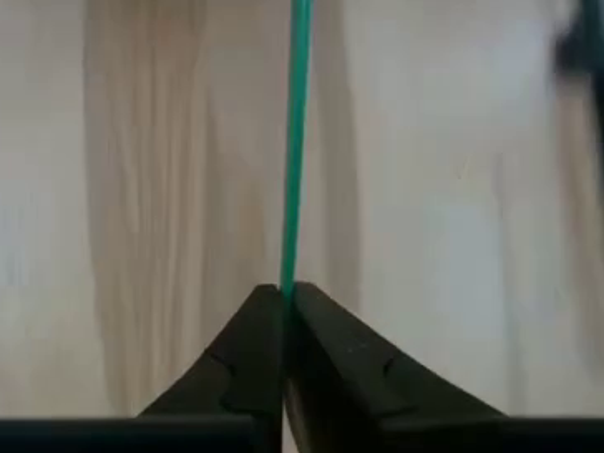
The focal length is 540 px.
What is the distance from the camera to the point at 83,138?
18.2cm

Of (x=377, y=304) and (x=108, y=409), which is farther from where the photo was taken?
(x=377, y=304)

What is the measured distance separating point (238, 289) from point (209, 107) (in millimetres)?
70

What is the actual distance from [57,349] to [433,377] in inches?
5.53

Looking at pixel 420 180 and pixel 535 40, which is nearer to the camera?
pixel 420 180

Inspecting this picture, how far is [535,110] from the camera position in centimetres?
26.1

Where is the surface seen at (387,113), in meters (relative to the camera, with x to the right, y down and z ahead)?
(0.035, -0.047, 0.230)

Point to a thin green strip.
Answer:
(296, 98)

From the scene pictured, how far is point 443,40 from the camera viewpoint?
247 millimetres

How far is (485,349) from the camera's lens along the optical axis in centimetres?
23.1

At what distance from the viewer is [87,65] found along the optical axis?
18.6 cm

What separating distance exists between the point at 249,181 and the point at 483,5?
0.15m

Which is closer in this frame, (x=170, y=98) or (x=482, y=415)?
(x=482, y=415)

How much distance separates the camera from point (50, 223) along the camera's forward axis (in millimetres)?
174

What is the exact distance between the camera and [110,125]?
18.6 centimetres

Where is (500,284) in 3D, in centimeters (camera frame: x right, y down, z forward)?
(8.3, 2.5, 23.9)

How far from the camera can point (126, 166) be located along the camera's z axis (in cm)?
18.6

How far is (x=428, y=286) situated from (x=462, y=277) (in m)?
0.02
